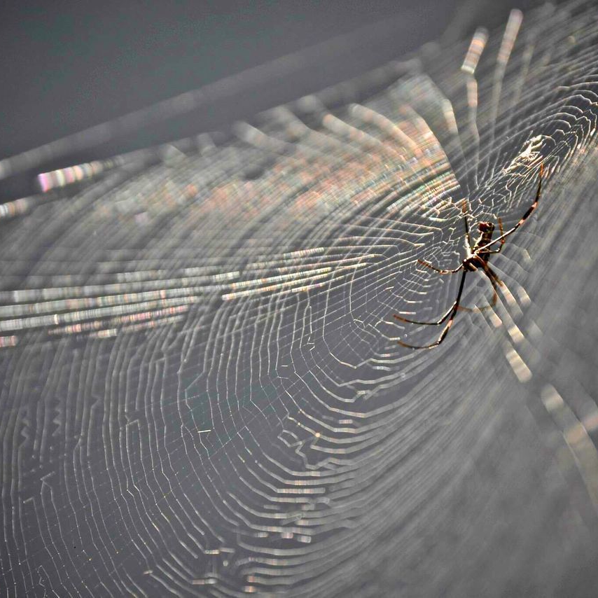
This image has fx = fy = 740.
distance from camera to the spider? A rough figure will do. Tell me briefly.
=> The camera is 22 centimeters from the spider.
